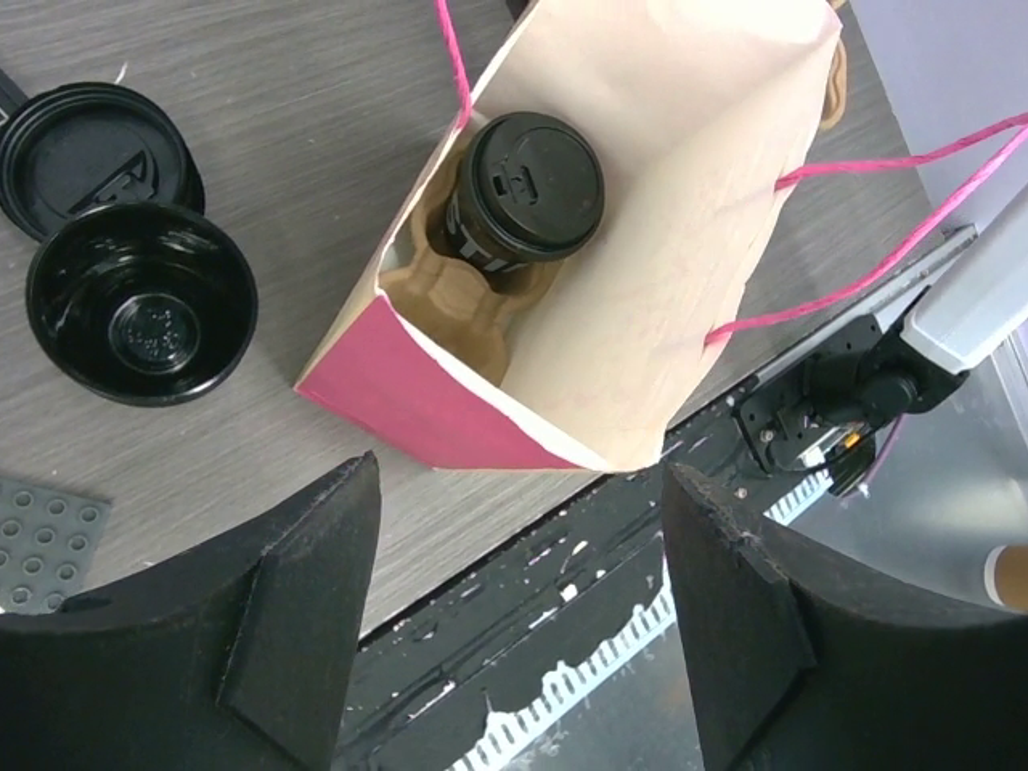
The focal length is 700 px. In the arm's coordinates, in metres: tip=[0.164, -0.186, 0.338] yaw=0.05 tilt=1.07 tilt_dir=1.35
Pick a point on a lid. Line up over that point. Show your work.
Lid: pixel (87, 151)
Where the gripper would land: (301, 482)
Error right in the picture ≈ -0.123 m
Error up in the picture ≈ 0.173 m
Picture right, in the arm's axes = (cos(yaw), sin(yaw)) = (cos(0.05), sin(0.05)) = (0.999, 0.050)
Picture up, in the arm's axes = (-sin(yaw), cos(yaw)) = (-0.050, 0.999)
Move = error right × picture right + error up × picture up = -0.123 × (0.999, 0.050) + 0.173 × (-0.050, 0.999) = (-0.132, 0.167) m
New position = tip + move = (0.164, -0.186) + (-0.132, 0.167) = (0.032, -0.019) m
Length of the move = √((-0.132)² + 0.167²) = 0.213 m
Already lined up (within 0.02 m)? 0.213 ≥ 0.02, so no
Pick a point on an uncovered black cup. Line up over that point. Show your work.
Uncovered black cup: pixel (140, 297)
Where the gripper would land: (301, 482)
Error right in the picture ≈ -0.094 m
Error up in the picture ≈ 0.099 m
Picture right, in the arm's axes = (cos(yaw), sin(yaw)) = (cos(0.05), sin(0.05)) = (0.999, 0.050)
Picture up, in the arm's axes = (-sin(yaw), cos(yaw)) = (-0.050, 0.999)
Move = error right × picture right + error up × picture up = -0.094 × (0.999, 0.050) + 0.099 × (-0.050, 0.999) = (-0.099, 0.094) m
New position = tip + move = (0.164, -0.186) + (-0.099, 0.094) = (0.065, -0.092) m
Length of the move = √((-0.099)² + 0.094²) = 0.137 m
Already lined up (within 0.02 m)? 0.137 ≥ 0.02, so no
